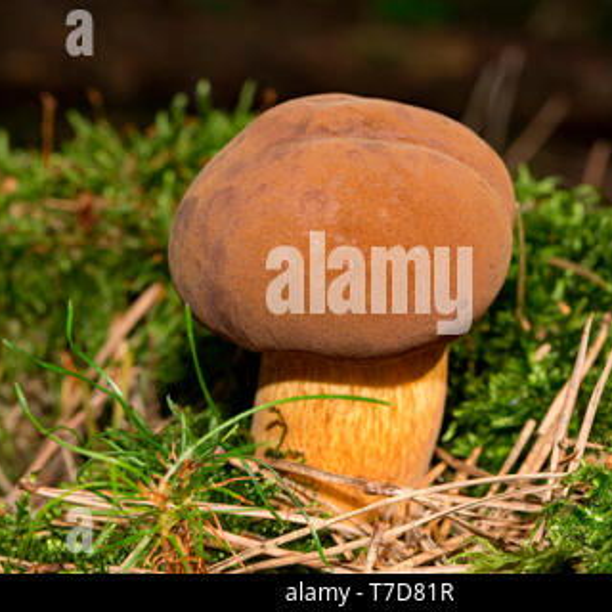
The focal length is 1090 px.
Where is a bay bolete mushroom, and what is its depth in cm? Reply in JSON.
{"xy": [349, 270], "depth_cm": 16.5}
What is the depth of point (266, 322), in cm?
17.0
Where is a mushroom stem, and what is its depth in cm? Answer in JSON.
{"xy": [354, 421], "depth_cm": 18.9}
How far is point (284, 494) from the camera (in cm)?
18.7
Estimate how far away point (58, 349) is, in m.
0.252
